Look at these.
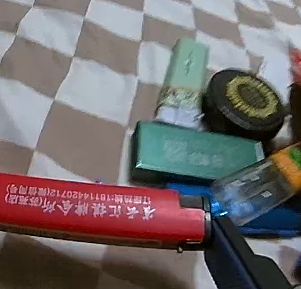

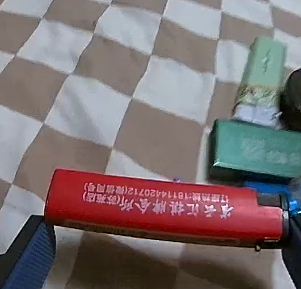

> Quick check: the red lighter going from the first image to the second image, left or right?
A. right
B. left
A.
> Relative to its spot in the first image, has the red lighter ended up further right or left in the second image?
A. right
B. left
A.
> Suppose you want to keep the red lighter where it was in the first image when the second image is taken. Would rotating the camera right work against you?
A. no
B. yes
A.
